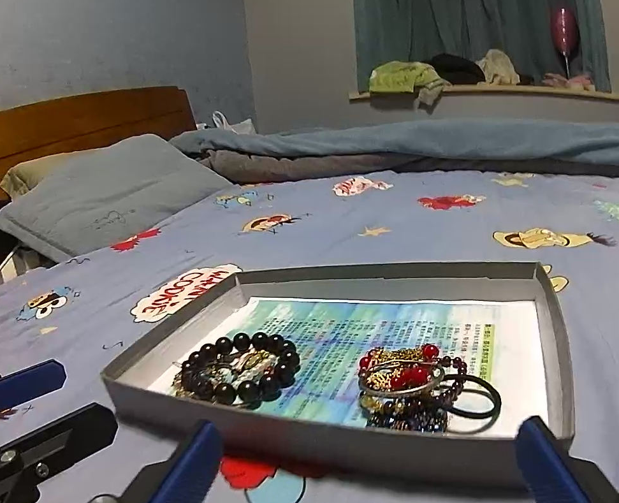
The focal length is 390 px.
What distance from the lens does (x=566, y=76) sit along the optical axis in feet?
6.776

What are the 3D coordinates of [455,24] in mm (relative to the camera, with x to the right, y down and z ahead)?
(942, -1663, 2315)

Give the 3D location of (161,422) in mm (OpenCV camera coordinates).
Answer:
(-99, 105, 223)

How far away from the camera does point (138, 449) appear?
0.689ft

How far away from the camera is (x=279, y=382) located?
0.813 ft

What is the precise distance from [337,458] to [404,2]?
2.962 meters

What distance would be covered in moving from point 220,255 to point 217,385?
380 millimetres

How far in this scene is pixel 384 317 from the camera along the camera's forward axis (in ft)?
1.013

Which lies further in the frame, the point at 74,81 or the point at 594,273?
the point at 74,81

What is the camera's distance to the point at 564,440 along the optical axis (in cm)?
11.2

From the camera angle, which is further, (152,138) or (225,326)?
(152,138)

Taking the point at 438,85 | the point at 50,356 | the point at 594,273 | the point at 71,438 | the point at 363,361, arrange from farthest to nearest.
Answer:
the point at 438,85
the point at 50,356
the point at 594,273
the point at 363,361
the point at 71,438

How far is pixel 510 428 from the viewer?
0.535 ft

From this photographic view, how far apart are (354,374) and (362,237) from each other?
1.118 ft

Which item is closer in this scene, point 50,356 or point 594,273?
point 594,273

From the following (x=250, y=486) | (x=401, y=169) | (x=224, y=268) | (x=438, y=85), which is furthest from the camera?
(x=438, y=85)

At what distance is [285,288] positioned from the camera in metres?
0.378

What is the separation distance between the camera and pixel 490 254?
412 millimetres

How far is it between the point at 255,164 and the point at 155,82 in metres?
0.910

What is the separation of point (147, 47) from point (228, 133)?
0.809 meters

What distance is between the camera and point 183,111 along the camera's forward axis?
1818 mm

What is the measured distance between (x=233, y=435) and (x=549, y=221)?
51.7 centimetres

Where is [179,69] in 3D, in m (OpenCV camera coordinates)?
(-0.706, -0.978, 1.848)
